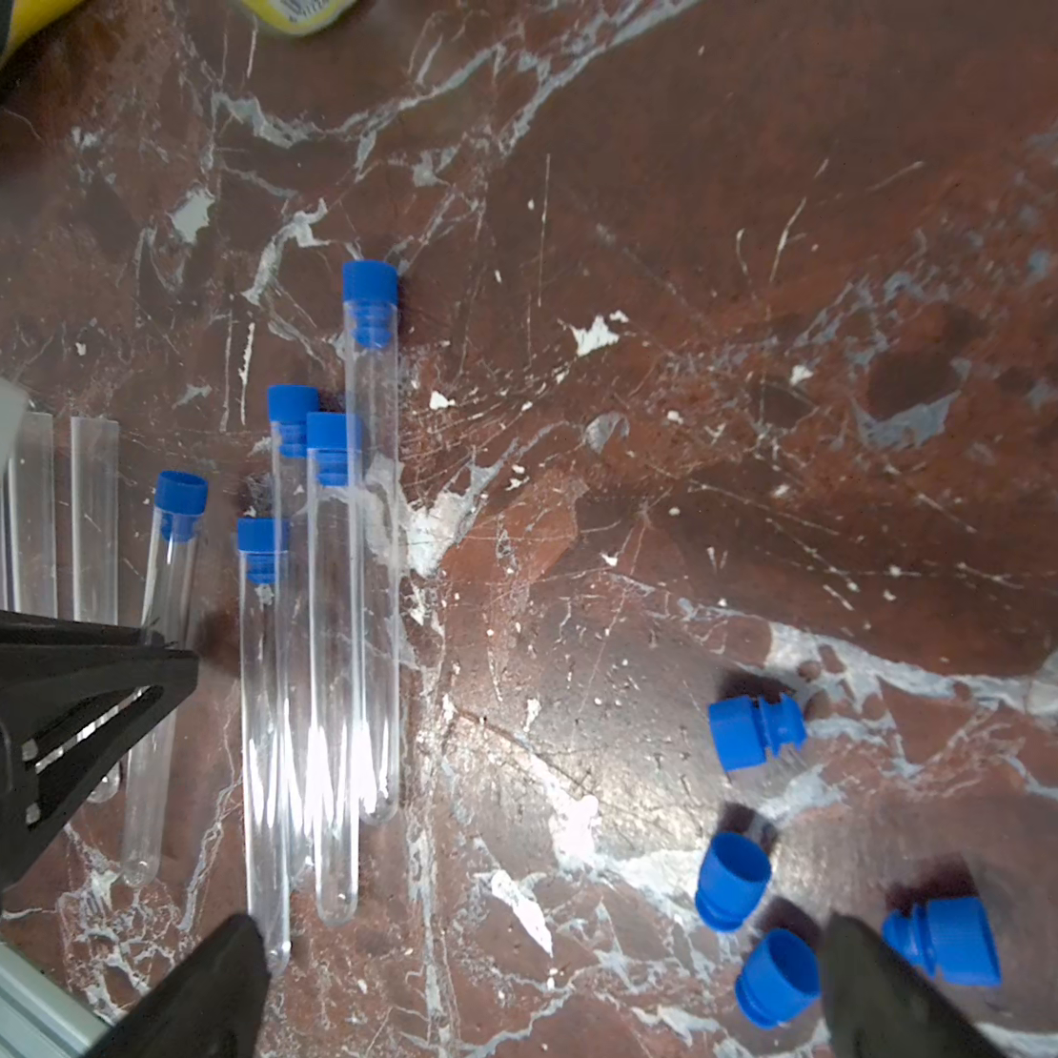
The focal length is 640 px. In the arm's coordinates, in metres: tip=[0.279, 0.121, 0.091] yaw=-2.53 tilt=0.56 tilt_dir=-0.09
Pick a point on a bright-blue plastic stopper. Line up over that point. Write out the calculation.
Bright-blue plastic stopper: at (752, 724)
Where the gripper would land: (677, 744)
Error right in the image: about 0.020 m
Error up in the image: about 0.011 m
Image right, in the arm's axes = (cos(yaw), sin(yaw)) = (cos(-2.53), sin(-2.53)) = (-0.819, -0.574)
Image up, in the arm's axes = (-sin(yaw), cos(yaw)) = (0.574, -0.819)
Move = error right * image right + error up * image up = 0.020 * (-0.819, -0.574) + 0.011 * (0.574, -0.819) = (-0.010, -0.020) m
New position = tip + move = (0.279, 0.121) + (-0.010, -0.020) = (0.269, 0.101) m
Distance to move = sqrt((-0.010)^2 + (-0.020)^2) = 0.022 m
Already lined up (within 0.02 m)? 0.022 >= 0.02, so no
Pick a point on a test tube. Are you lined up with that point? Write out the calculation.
Test tube: at (256, 534)
Where the gripper would land: (677, 744)
Error right in the image: about -0.136 m
Error up in the image: about 0.049 m
Image right, in the arm's axes = (cos(yaw), sin(yaw)) = (cos(-2.53), sin(-2.53)) = (-0.819, -0.574)
Image up, in the arm's axes = (-sin(yaw), cos(yaw)) = (0.574, -0.819)
Move = error right * image right + error up * image up = -0.136 * (-0.819, -0.574) + 0.049 * (0.574, -0.819) = (0.140, 0.038) m
New position = tip + move = (0.279, 0.121) + (0.140, 0.038) = (0.419, 0.159) m
Distance to move = sqrt(0.140^2 + 0.038^2) = 0.145 m
Lined up (within 0.02 m)? 0.145 >= 0.02, so no
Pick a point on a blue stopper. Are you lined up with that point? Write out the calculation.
Blue stopper: at (778, 983)
Where the gripper would land: (677, 744)
Error right in the image: about 0.029 m
Error up in the image: about -0.046 m
Image right, in the arm's axes = (cos(yaw), sin(yaw)) = (cos(-2.53), sin(-2.53)) = (-0.819, -0.574)
Image up, in the arm's axes = (-sin(yaw), cos(yaw)) = (0.574, -0.819)
Move = error right * image right + error up * image up = 0.029 * (-0.819, -0.574) + (-0.046) * (0.574, -0.819) = (-0.050, 0.021) m
New position = tip + move = (0.279, 0.121) + (-0.050, 0.021) = (0.229, 0.142) m
Distance to move = sqrt((-0.050)^2 + 0.021^2) = 0.054 m
Lined up (within 0.02 m)? 0.054 >= 0.02, so no
